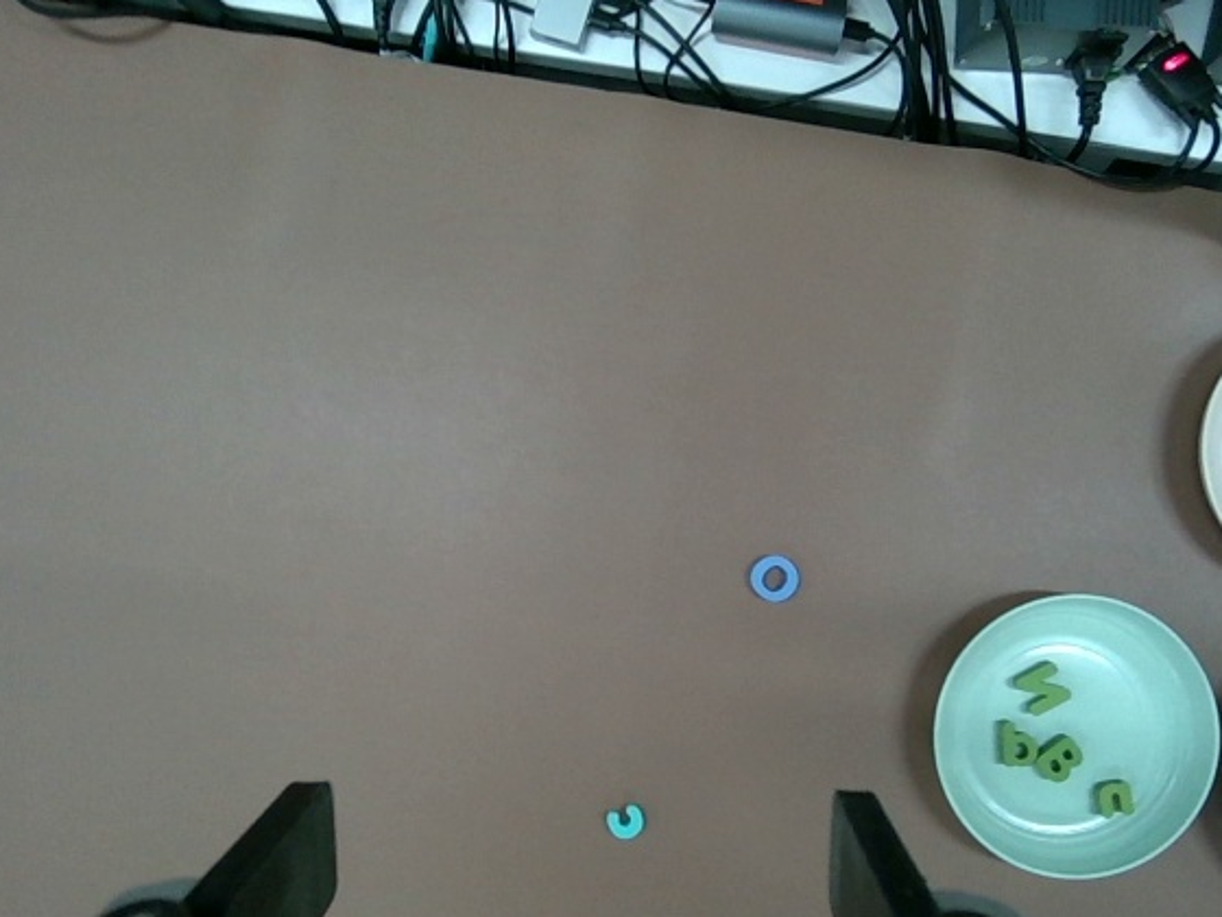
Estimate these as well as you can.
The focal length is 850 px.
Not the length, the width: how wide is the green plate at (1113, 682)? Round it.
about 20cm
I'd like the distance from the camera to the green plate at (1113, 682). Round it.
about 60cm
